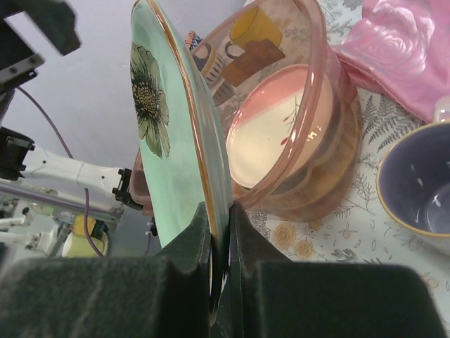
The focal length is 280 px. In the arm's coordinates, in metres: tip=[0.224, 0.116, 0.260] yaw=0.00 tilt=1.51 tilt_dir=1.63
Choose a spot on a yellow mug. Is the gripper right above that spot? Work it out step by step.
Yellow mug: pixel (254, 26)
Spot straight below the gripper: (393, 283)
Error right in the picture ≈ -0.039 m
Error up in the picture ≈ 0.389 m
Picture right, in the arm's axes = (cos(yaw), sin(yaw)) = (cos(0.00), sin(0.00)) = (1.000, 0.000)
Picture up, in the arm's axes = (-sin(yaw), cos(yaw)) = (0.000, 1.000)
Move = error right × picture right + error up × picture up = -0.039 × (1.000, 0.000) + 0.389 × (0.000, 1.000) = (-0.039, 0.389) m
Goal = tip + move = (0.224, 0.116) + (-0.039, 0.389) = (0.185, 0.505) m
Length of the move = √((-0.039)² + 0.389²) = 0.391 m
Lined up (within 0.02 m)? 0.391 ≥ 0.02, so no
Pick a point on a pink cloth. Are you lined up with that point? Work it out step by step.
Pink cloth: pixel (394, 53)
Spot straight below the gripper: (393, 283)
Error right in the picture ≈ 0.103 m
Error up in the picture ≈ 0.278 m
Picture right, in the arm's axes = (cos(yaw), sin(yaw)) = (cos(0.00), sin(0.00)) = (1.000, 0.000)
Picture up, in the arm's axes = (-sin(yaw), cos(yaw)) = (0.000, 1.000)
Move = error right × picture right + error up × picture up = 0.103 × (1.000, 0.000) + 0.278 × (0.000, 1.000) = (0.103, 0.278) m
Goal = tip + move = (0.224, 0.116) + (0.103, 0.278) = (0.327, 0.394) m
Length of the move = √(0.103² + 0.278²) = 0.296 m
Lined up (within 0.02 m)? 0.296 ≥ 0.02, so no
